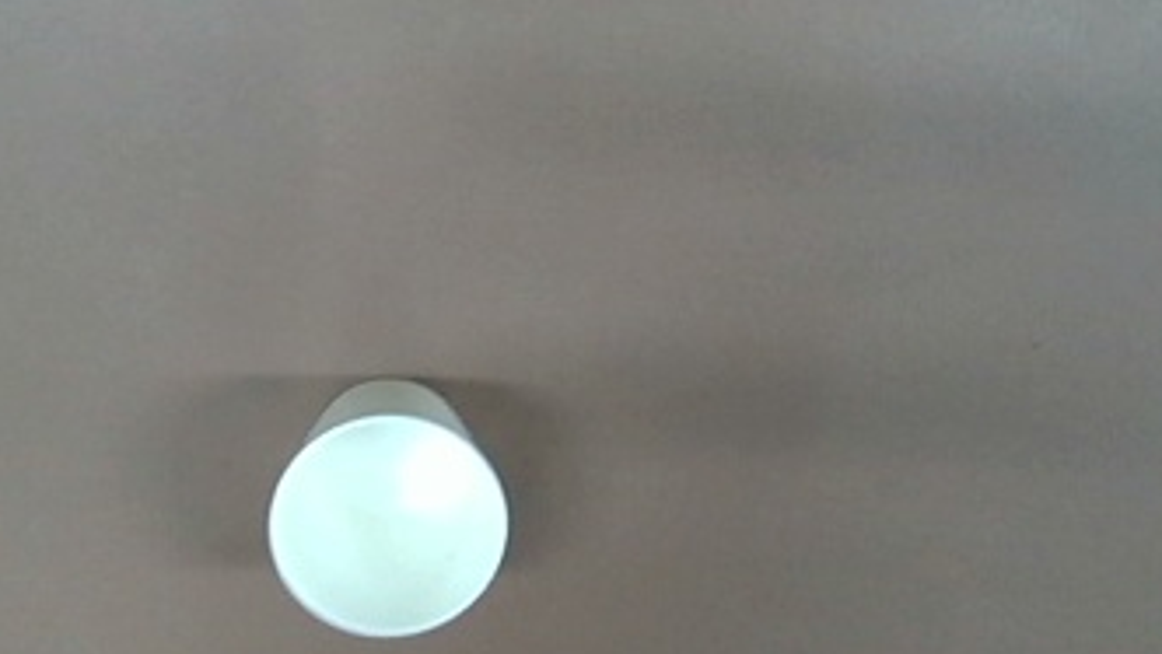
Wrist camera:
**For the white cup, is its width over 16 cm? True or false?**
false

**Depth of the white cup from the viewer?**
approx. 45 cm

